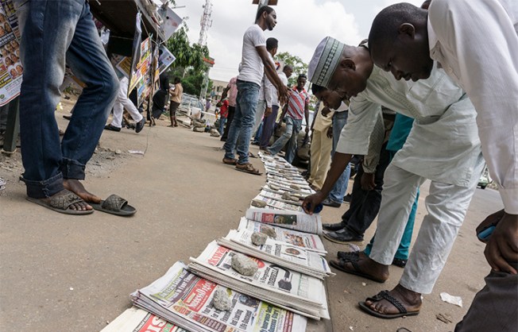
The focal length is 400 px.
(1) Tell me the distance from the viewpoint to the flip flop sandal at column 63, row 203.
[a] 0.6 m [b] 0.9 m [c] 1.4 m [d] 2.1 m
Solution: c
